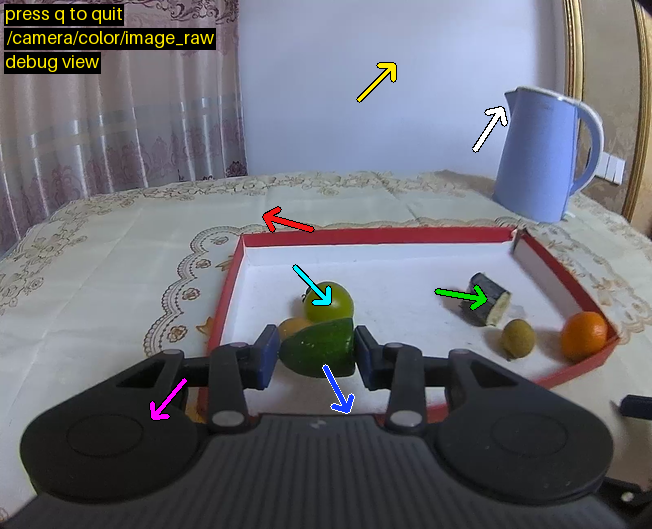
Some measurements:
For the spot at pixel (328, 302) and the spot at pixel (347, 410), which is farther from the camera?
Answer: the spot at pixel (328, 302)
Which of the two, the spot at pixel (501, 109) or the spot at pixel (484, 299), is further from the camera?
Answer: the spot at pixel (501, 109)
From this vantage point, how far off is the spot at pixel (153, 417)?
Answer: about 2.2 inches
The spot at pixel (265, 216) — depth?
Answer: about 16.0 inches
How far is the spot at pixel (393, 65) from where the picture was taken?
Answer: about 35.1 inches
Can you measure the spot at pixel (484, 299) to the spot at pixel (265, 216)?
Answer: about 11.5 inches
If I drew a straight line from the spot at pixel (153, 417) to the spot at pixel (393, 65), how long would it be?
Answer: about 44.9 inches
